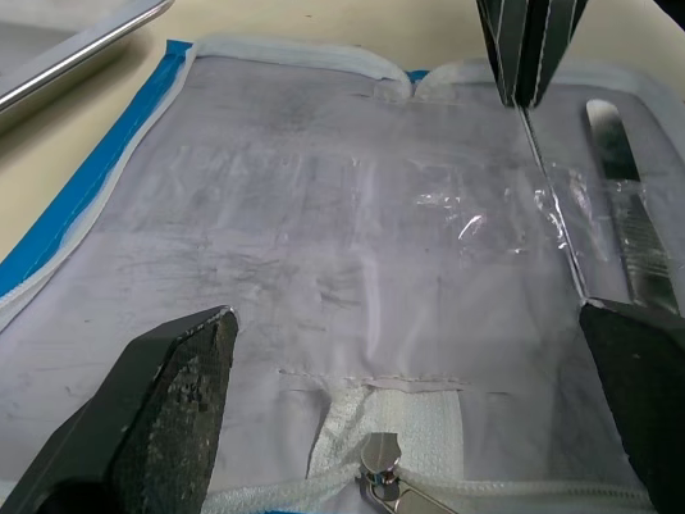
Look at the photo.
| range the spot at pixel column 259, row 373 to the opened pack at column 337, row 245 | 4.0 centimeters |
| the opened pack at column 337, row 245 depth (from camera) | 13.0 centimeters |
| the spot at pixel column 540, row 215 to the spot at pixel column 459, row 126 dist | 4.8 centimeters |
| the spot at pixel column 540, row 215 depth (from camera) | 13.2 centimeters |
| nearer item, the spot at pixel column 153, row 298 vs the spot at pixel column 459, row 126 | the spot at pixel column 153, row 298 |
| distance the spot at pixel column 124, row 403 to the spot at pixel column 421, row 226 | 8.9 centimeters |
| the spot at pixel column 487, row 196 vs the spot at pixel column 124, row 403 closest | the spot at pixel column 124, row 403 |
